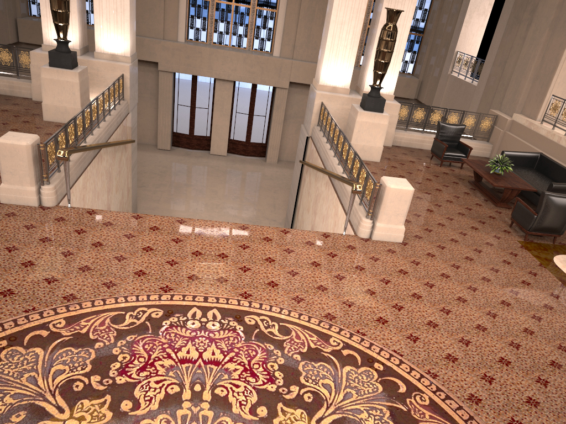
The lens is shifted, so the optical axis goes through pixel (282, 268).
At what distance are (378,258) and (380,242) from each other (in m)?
0.48

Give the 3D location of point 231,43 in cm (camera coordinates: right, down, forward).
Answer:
(-180, -780, 1694)

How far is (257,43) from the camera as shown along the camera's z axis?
1700cm

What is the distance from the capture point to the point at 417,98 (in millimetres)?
17691

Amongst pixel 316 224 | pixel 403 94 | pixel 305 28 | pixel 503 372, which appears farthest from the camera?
pixel 403 94

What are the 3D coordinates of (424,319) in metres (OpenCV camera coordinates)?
(1.53, 0.57, 5.29)

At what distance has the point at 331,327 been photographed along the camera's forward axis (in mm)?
4935

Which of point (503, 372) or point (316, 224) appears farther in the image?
point (316, 224)

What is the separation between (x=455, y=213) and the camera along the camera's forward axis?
8212 millimetres

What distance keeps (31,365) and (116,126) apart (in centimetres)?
671

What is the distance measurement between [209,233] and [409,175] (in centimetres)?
507

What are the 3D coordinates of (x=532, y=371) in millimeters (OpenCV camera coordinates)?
(2450, 1019, 4791)

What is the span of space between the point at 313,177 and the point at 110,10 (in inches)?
207

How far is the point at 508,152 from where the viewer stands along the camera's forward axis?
9.89 metres

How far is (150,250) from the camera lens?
5670 mm

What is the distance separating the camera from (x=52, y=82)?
8862 mm

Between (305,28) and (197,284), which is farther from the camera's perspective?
(305,28)

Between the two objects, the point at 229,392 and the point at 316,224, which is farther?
the point at 316,224

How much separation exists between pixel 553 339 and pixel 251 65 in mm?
14056

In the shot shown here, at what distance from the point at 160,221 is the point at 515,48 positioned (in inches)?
406

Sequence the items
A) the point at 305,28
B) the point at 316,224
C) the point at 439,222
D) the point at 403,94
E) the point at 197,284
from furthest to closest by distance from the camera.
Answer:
the point at 403,94
the point at 305,28
the point at 316,224
the point at 439,222
the point at 197,284

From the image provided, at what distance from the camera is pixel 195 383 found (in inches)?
157

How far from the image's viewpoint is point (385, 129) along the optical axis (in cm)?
982
